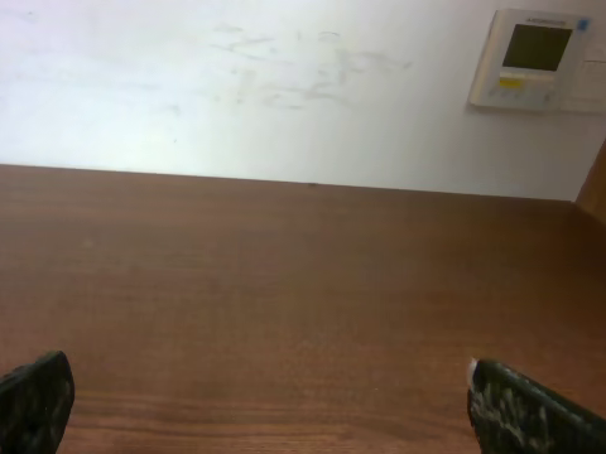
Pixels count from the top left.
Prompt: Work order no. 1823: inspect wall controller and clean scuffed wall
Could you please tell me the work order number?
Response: 1823

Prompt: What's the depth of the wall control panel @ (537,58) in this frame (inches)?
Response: approx. 22.7 inches

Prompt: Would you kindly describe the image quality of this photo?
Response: Slightly soft and grainy

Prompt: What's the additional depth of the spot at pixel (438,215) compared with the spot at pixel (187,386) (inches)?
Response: approx. 12.2 inches

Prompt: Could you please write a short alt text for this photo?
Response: Bare brown wooden surface against a white wall

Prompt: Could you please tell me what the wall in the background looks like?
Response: The wall is white, with some grey scuffs or smudges on it.

